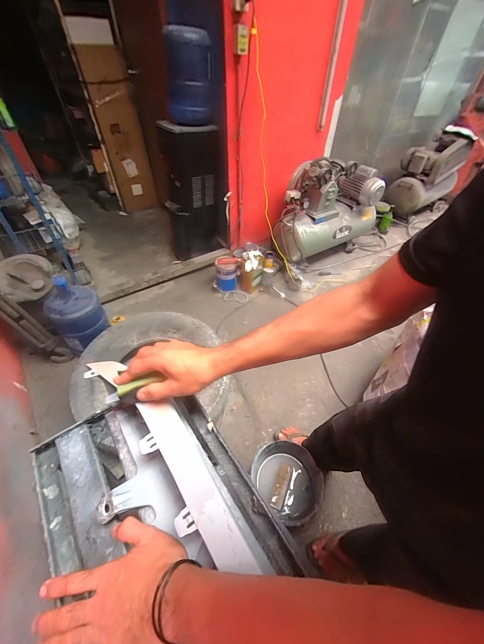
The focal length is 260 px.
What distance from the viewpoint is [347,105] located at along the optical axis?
197.4 cm

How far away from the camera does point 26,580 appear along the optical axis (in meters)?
0.720

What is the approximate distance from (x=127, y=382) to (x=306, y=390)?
48.11 inches

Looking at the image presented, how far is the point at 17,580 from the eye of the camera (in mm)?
698

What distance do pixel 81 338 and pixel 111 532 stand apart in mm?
1296

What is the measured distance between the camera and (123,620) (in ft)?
0.938

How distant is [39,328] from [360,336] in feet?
5.376

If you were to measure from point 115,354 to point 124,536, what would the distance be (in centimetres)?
116.9

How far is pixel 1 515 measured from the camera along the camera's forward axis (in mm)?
762

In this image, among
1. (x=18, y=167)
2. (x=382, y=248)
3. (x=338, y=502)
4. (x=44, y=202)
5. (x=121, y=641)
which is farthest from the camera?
(x=382, y=248)

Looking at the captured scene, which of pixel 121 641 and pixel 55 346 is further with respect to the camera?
pixel 55 346

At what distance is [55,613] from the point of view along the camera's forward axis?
0.300 meters

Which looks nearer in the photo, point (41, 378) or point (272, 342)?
point (272, 342)

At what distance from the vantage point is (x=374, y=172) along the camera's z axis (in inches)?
79.20

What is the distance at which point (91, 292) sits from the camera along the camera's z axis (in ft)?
4.578

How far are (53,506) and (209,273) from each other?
188.0 cm

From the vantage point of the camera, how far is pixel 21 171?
1.390 m

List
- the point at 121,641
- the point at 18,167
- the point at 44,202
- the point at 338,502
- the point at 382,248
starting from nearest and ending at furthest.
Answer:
the point at 121,641
the point at 338,502
the point at 18,167
the point at 44,202
the point at 382,248

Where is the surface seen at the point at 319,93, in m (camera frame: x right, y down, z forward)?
(0.529, -1.567, 1.762)

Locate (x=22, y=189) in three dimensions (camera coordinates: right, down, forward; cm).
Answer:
(-127.1, -76.8, 149.6)

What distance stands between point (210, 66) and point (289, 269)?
4.164 ft

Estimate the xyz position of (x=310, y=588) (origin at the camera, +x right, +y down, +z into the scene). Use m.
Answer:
(0.050, 0.195, 0.189)
